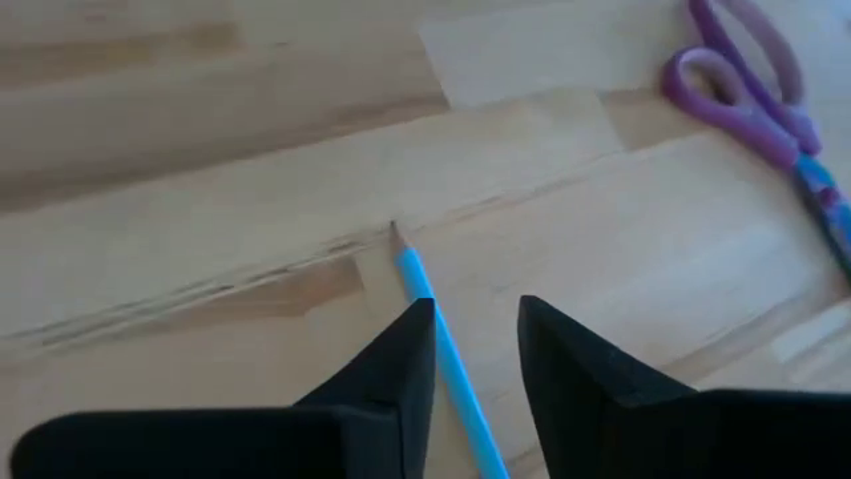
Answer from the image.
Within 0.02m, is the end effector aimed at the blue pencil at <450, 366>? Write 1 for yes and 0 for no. 0
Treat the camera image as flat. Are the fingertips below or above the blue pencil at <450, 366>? Above
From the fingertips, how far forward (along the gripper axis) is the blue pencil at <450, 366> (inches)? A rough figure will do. Around 1in
